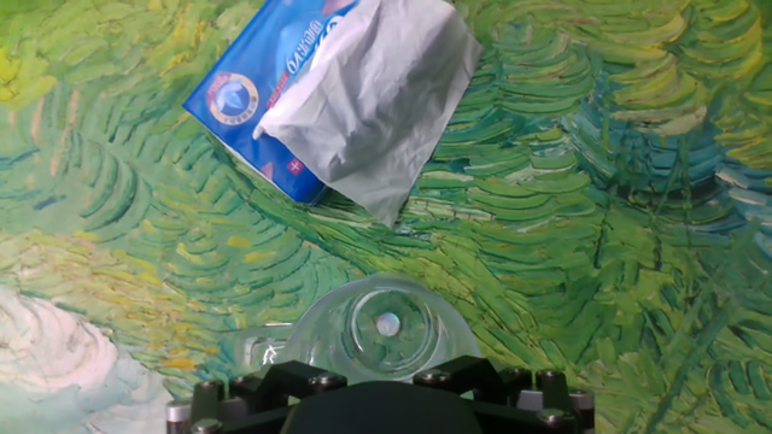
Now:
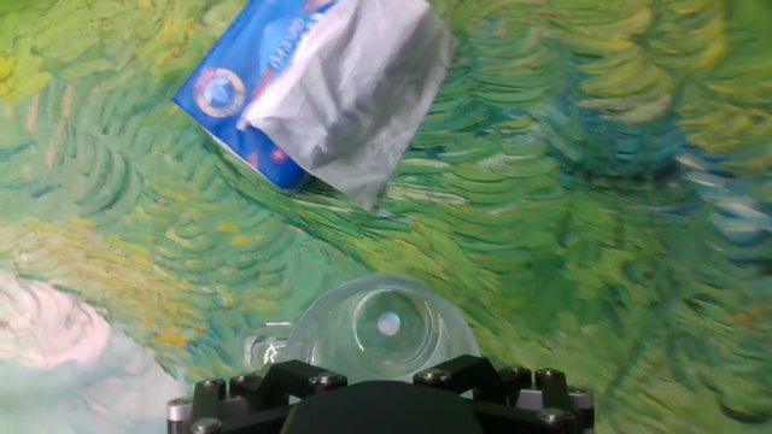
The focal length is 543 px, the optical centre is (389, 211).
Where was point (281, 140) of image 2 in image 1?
[298, 150]
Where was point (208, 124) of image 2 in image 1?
[220, 133]
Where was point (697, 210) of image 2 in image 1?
[741, 230]
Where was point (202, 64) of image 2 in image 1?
[214, 69]
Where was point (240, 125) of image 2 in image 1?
[255, 134]
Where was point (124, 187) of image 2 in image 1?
[132, 199]
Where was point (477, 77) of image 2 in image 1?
[503, 86]
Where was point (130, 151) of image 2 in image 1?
[138, 160]
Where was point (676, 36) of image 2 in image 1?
[711, 45]
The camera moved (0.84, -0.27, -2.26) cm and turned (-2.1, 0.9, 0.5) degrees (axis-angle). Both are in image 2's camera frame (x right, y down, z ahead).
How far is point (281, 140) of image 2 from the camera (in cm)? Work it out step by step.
Match in image 1: (298, 150)
Lens distortion: small
With the camera's turn undone = (298, 150) rotated by (2.1, -0.9, -0.5) degrees = (288, 130)
Parallax in y = 130 - 140 = -10 px
Pixels from centre = 130 - 211 = -81 px
Depth = (focal length · move down - pixels from centre · move ahead) / parallax = (543 · (-0.27) - (-81) · (-2.26)) / (-10) = (-146.61 - 183.06) / (-10) = -329.67 / (-10) = 33.0 cm
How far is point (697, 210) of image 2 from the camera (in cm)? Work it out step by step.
Match in image 1: (741, 230)
Lens distortion: small
With the camera's turn undone = (741, 230) rotated by (2.1, -0.9, -0.5) degrees = (729, 207)
Parallax in x = 729 - 697 = 32 px
Pixels from centre = 729 - 389 = 340 px
Depth = (focal length · move right - pixels from centre · move ahead) / parallax = (543 · 0.84 - 340 · (-2.26)) / 32 = (456.12 - (-768.4)) / 32 = 1224.52 / 32 = 38.3 cm
